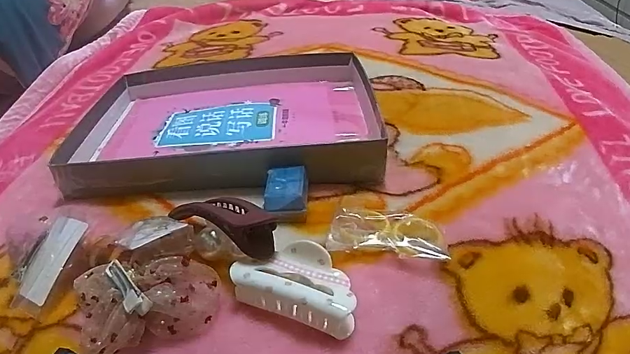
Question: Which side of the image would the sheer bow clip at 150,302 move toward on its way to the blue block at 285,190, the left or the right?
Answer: right

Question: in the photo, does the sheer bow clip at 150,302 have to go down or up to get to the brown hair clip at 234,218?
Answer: up

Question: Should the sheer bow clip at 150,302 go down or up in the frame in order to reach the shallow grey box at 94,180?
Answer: up

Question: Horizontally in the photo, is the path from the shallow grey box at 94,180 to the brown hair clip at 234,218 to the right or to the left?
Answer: right

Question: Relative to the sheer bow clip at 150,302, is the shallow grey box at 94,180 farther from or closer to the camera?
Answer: farther

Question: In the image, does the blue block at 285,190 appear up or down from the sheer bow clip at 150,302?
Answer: up

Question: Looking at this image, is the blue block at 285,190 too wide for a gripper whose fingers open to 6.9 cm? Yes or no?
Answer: no

